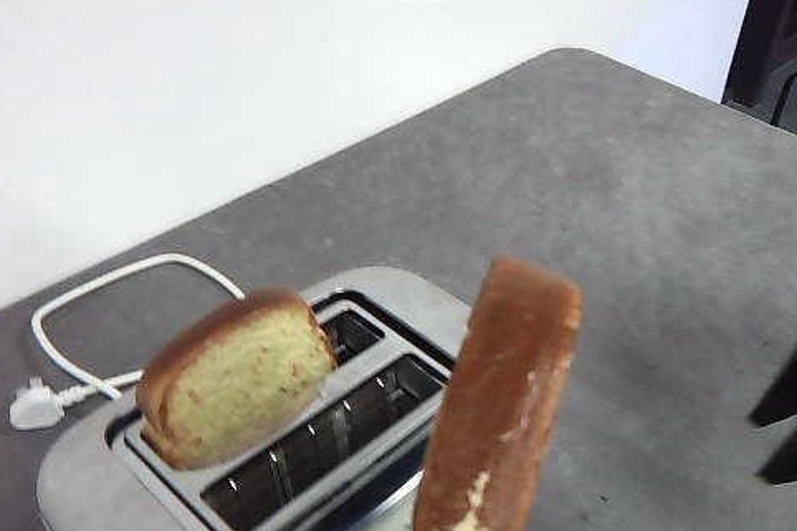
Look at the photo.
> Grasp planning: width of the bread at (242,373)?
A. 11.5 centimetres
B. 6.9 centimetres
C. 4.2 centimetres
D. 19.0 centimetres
B
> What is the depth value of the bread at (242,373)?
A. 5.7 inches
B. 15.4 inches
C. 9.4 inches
B
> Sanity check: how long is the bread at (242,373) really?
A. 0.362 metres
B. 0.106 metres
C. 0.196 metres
B
